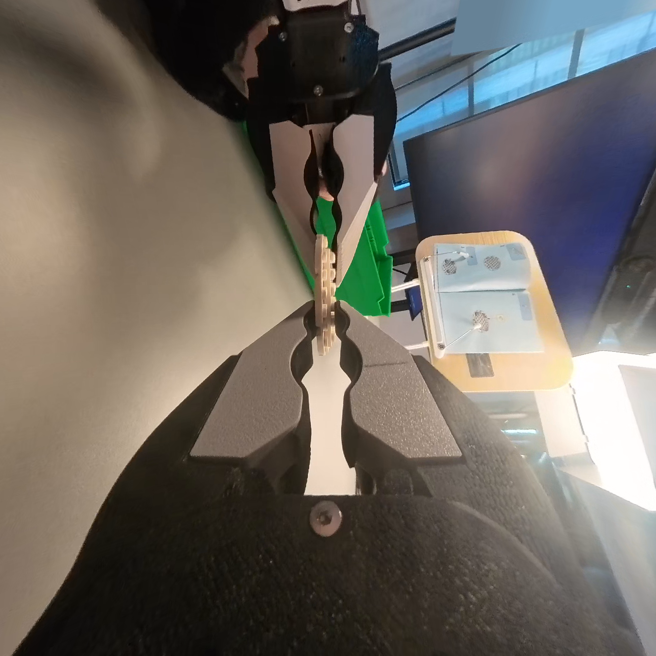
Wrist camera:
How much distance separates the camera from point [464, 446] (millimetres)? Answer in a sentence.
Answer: The distance between the lens and point [464, 446] is 66 millimeters.
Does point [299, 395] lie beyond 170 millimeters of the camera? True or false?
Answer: false
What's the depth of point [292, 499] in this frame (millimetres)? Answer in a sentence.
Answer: Point [292, 499] sits 53 millimeters from the camera.
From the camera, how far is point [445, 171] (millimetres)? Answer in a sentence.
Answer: Along the camera's viewing axis, point [445, 171] is 1258 millimeters out.
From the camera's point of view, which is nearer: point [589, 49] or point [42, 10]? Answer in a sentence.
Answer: Comparing point [589, 49] and point [42, 10], the smaller distance from the camera belongs to point [42, 10].
